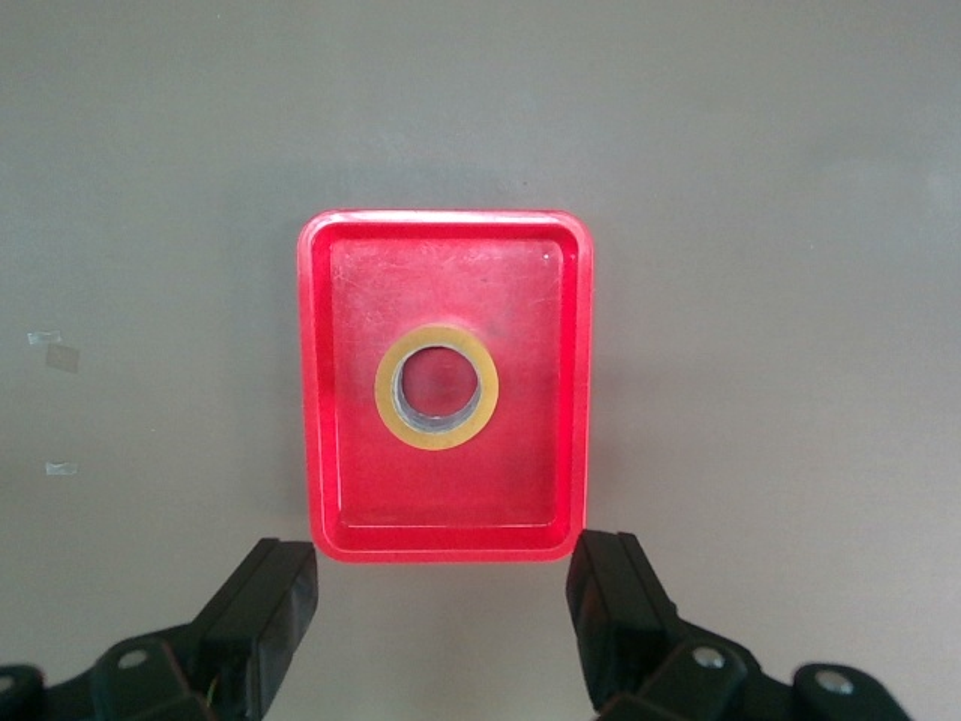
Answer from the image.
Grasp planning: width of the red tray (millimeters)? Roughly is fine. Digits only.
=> 264
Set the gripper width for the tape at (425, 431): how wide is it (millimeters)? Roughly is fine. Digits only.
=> 109
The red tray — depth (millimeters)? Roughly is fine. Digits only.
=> 557
